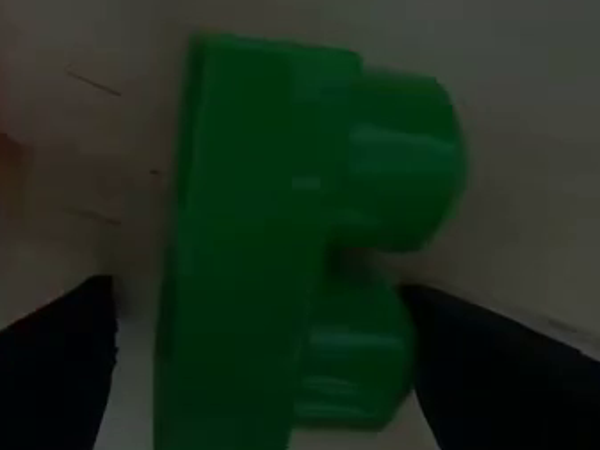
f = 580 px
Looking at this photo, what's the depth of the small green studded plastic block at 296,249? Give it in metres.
0.080 metres
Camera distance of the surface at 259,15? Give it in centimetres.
9.8 centimetres
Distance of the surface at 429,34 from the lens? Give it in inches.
4.1 inches
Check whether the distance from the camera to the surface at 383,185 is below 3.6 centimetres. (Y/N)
N
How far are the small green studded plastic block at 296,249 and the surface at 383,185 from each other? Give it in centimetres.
1.5 centimetres
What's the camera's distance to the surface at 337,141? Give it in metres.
0.078 metres
